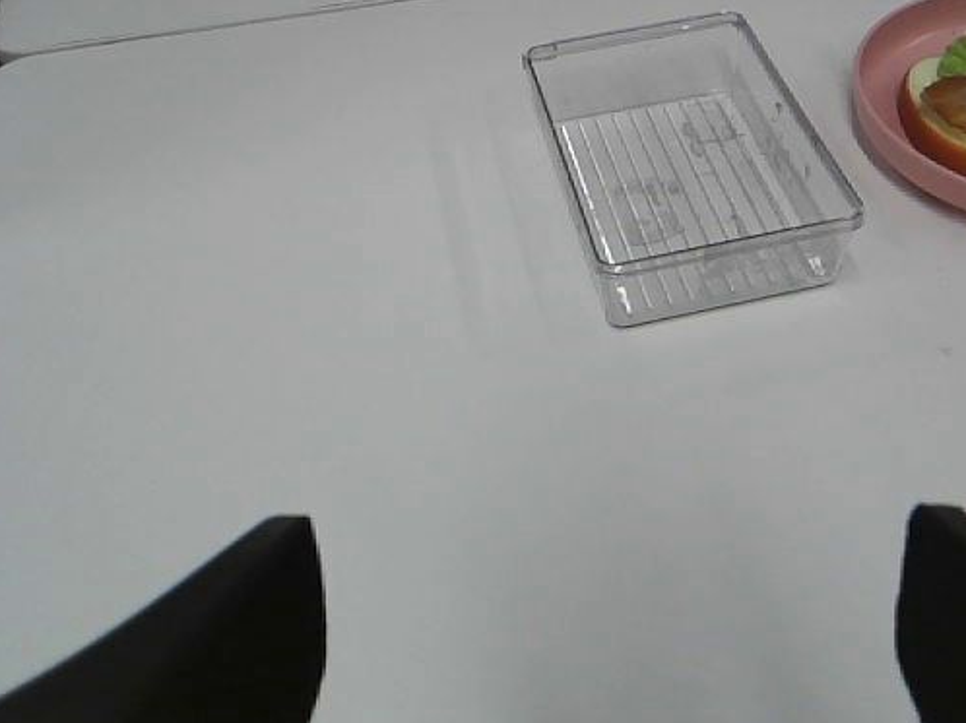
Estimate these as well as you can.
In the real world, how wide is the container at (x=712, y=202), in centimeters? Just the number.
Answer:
13.6
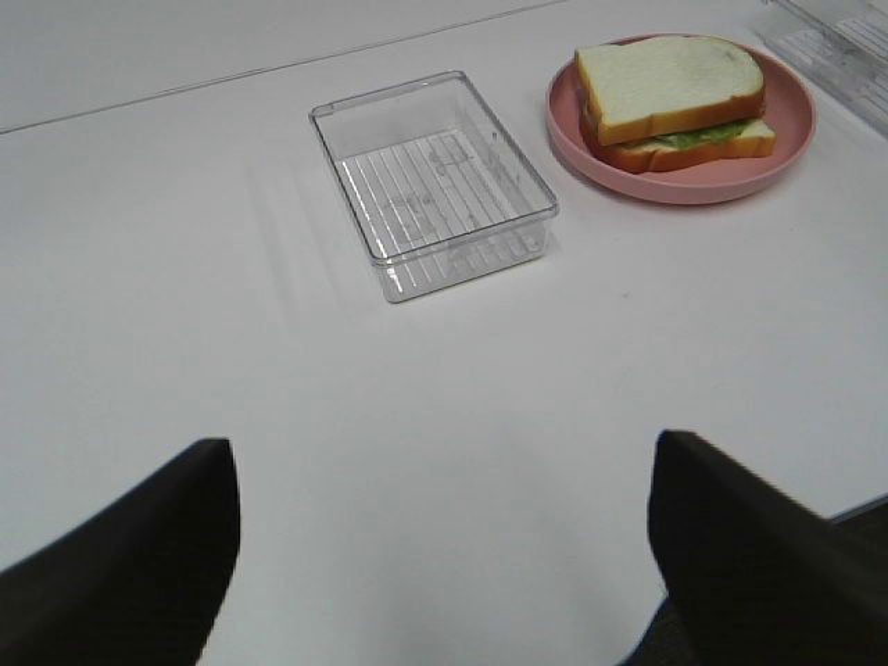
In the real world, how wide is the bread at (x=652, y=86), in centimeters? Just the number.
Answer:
13.6
